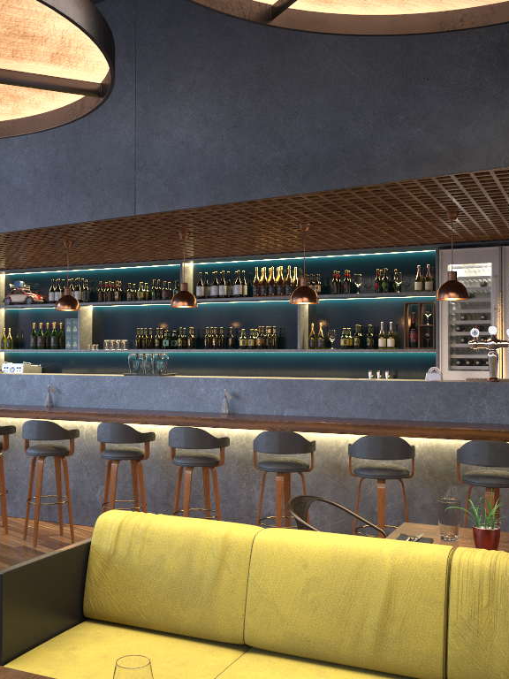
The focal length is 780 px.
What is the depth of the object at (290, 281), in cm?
857.0
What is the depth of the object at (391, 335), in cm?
813.4
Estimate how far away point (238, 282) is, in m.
8.81
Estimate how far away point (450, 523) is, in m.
3.50
